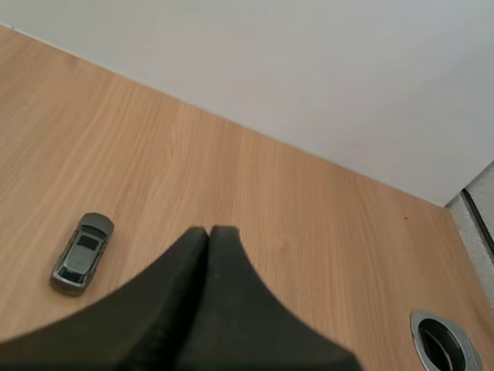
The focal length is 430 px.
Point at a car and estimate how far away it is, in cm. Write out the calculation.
Pixel: (76, 265)
Opposite edges: (63, 292), (101, 214)
Span in the image = √((101 − 63)² + (292 − 214)²) = 87 px
Real span ≈ 6.4 cm
Distance = focal length × real span ÷ span in the image = 430 × 6.4 ÷ 87 = 31.6 cm
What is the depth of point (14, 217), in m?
0.320
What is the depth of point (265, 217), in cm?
44.1
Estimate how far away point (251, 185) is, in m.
0.467
